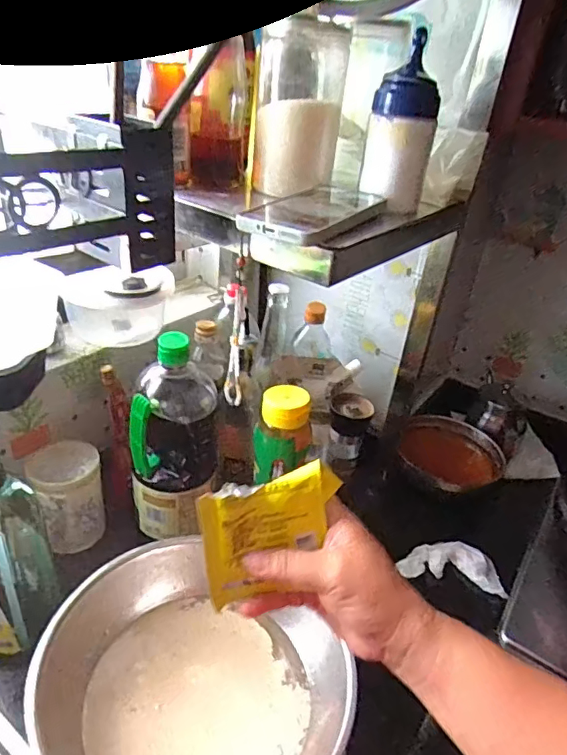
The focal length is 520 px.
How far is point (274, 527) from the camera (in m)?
0.336
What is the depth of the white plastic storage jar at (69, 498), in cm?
66.8
